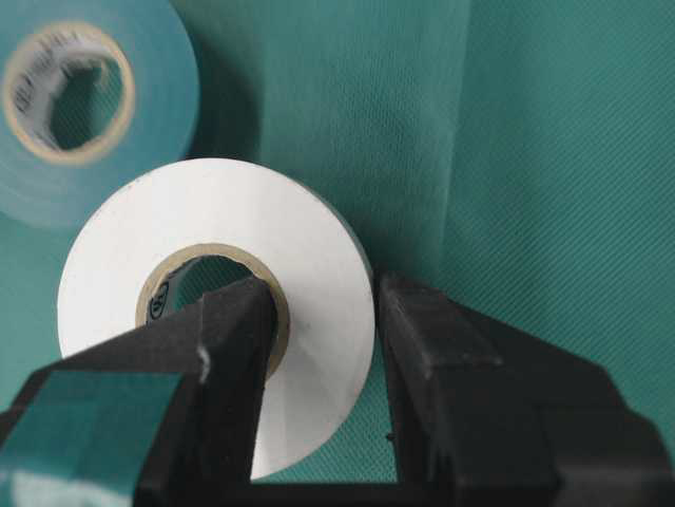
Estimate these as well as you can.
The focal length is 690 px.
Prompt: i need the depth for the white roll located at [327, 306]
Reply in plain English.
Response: The white roll located at [327, 306] is at a depth of 14.7 centimeters.

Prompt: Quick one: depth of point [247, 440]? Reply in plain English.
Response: Point [247, 440] appears at a camera distance of 13.1 centimeters.

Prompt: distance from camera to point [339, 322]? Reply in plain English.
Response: The camera's distance to point [339, 322] comes out to 14.7 centimeters.

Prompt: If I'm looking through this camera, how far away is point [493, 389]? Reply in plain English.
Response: The depth of point [493, 389] is 8.4 centimeters.

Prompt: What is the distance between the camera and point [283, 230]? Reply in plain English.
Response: From the look of it, point [283, 230] is 14.7 centimeters from the camera.

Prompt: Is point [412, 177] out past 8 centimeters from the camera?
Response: Yes.

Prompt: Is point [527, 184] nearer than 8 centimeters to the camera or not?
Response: No.

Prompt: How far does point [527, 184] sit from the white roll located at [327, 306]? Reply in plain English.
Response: The direct distance between the white roll located at [327, 306] and point [527, 184] works out to 7.5 centimeters.

